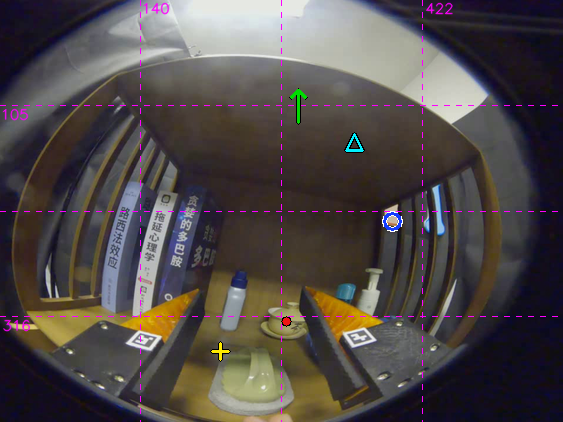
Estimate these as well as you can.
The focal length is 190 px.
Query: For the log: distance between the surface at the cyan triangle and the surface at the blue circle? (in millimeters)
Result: ~278 millimeters
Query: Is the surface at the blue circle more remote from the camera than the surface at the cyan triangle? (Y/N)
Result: Y
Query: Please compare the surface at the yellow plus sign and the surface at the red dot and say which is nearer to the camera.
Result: the surface at the yellow plus sign
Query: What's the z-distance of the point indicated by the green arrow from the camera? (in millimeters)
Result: ~178 millimeters
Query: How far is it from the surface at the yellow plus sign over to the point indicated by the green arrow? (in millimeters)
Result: ~399 millimeters
